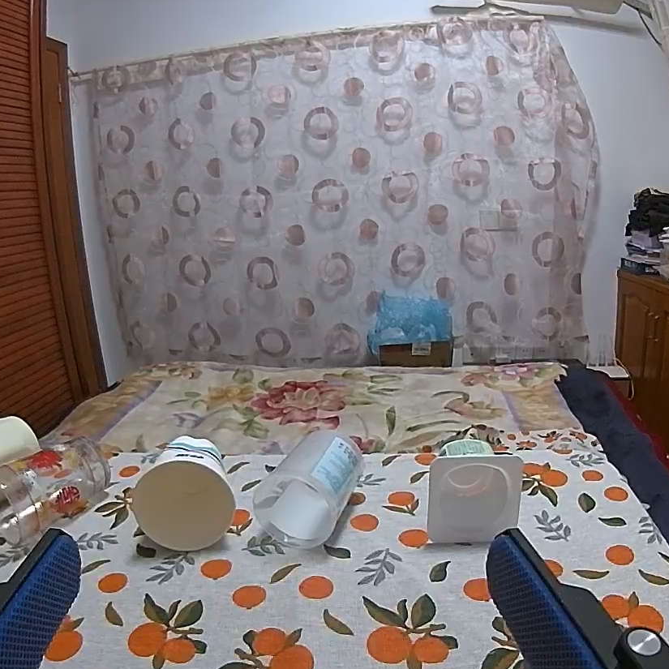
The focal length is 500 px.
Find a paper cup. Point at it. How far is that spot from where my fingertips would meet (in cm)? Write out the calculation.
Where the fingertips would meet: at (287, 534), depth ~ 12.9 cm
Paper cup: at (184, 502), depth ~ 33.3 cm
Forward = object depth - fingertip depth = 33.3 - 12.9 = 20.4 cm
Right of the fingertips ~ -6.9 cm
Down from the fingertips ~ 3.6 cm
Total distance = sqrt(forward**2 + right**2 + down**2) = sqrt(20.4**2 + (-6.9)**2 + 3.6**2) = 21.8 cm
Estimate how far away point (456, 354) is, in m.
2.065
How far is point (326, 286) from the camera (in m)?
2.172
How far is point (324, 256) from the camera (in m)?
2.129
